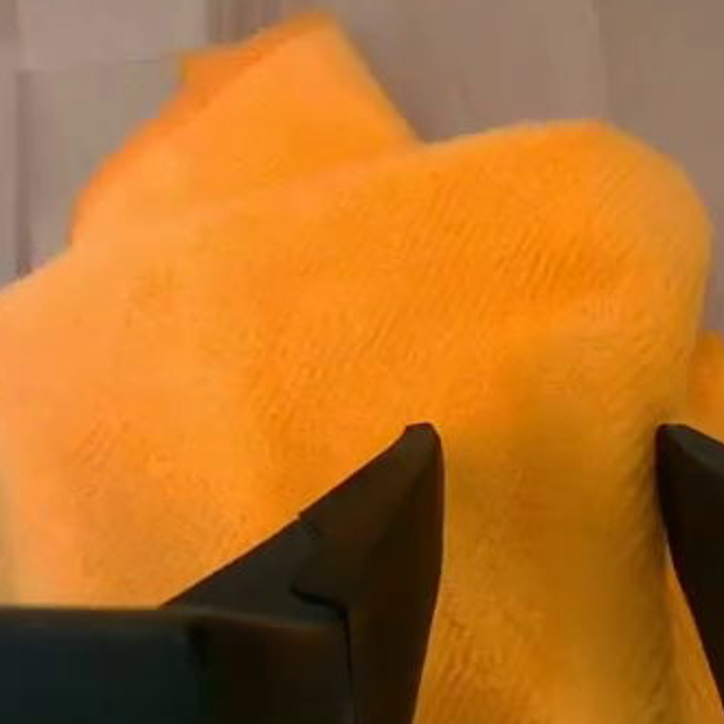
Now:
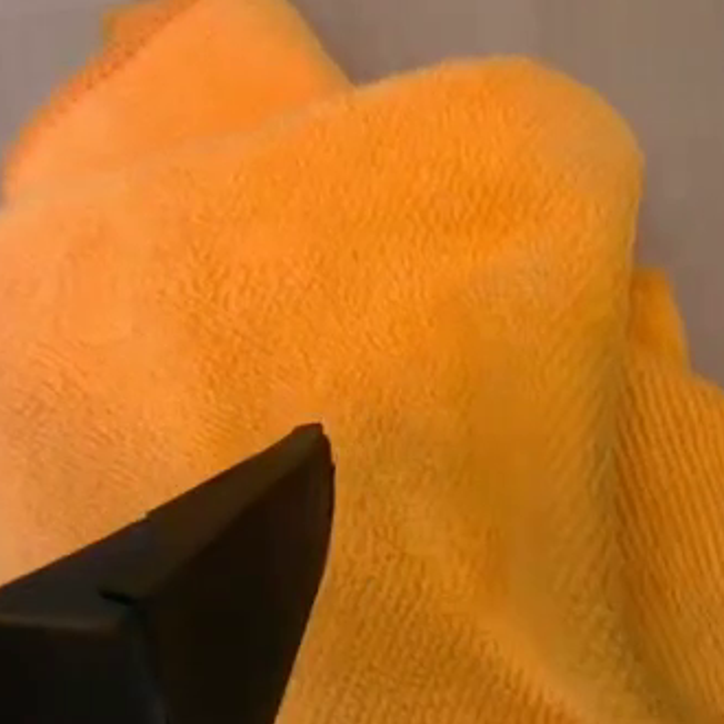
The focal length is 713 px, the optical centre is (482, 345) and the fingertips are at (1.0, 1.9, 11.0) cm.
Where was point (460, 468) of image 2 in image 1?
[516, 539]
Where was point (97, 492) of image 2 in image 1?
[148, 538]
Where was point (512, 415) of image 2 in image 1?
[573, 486]
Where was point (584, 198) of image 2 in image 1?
[654, 267]
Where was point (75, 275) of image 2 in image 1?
[138, 319]
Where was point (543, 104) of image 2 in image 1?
[616, 169]
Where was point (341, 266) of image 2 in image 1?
[404, 323]
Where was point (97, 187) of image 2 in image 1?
[164, 232]
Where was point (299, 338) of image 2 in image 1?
[358, 395]
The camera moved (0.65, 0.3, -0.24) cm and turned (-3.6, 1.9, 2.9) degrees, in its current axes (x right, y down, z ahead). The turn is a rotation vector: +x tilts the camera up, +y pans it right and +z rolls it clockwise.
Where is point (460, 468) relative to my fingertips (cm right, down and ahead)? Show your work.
Same point in image 1: (516, 539)
Lens distortion: small
Without the rotation = (516, 539) rotated by (3.6, -1.9, -2.9) degrees = (500, 490)
Disparity in x = 500 - 460 = 40 px
Pixels from centre = 500 - 482 = 18 px
Depth = (focal length * move right - pixels from centre * move ahead) / disparity = (713 * 0.65 - 18 * (-0.24)) / 40 = (463.45 - (-4.32)) / 40 = 467.77 / 40 = 11.7 cm
Right of the camera = (x - centre x) * depth / focal length = (460 - 482) * 11.7 / 713 = -0.4 cm
Down from the camera = (y - centre y) * depth / focal length = (468 - 345) * 11.7 / 713 = 2.0 cm
Offset = (right, down, depth) - fingertips = (-0.4, 2.0, 11.7) - (1.0, 1.9, 11.0) = (-1.4, 0.1, 0.7) cm
Would closing now pinch that exact spot? maybe
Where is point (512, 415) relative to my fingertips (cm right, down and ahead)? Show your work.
Same point in image 1: (573, 486)
Lens distortion: small
Without the rotation = (573, 486) rotated by (3.6, -1.9, -2.9) degrees = (554, 435)
Disparity in x = 554 - 512 = 42 px
Pixels from centre = 554 - 482 = 72 px
Depth = (focal length * move right - pixels from centre * move ahead) / disparity = (713 * 0.65 - 72 * (-0.24)) / 42 = (463.45 - (-17.28)) / 42 = 480.73 / 42 = 11.4 cm
Right of the camera = (x - centre x) * depth / focal length = (512 - 482) * 11.4 / 713 = 0.5 cm
Down from the camera = (y - centre y) * depth / focal length = (415 - 345) * 11.4 / 713 = 1.1 cm
Offset = (right, down, depth) - fingertips = (0.5, 1.1, 11.4) - (1.0, 1.9, 11.0) = (-0.5, -0.8, 0.4) cm
Would closing now pinch that exact spot? maybe
